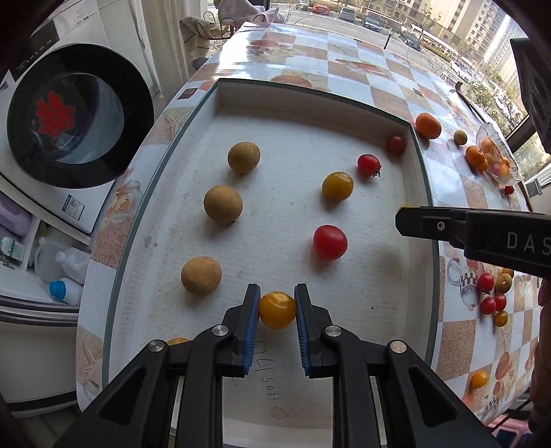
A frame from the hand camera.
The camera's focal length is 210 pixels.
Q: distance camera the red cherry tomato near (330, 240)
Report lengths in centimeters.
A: I'd say 13.3 cm.
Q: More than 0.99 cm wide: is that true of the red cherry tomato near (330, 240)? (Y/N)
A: Y.
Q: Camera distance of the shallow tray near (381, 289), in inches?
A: Somewhere near 5.6 in.
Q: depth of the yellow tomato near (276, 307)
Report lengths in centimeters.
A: Close to 10.6 cm.
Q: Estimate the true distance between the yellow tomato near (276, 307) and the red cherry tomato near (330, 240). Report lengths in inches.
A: 2.2 in
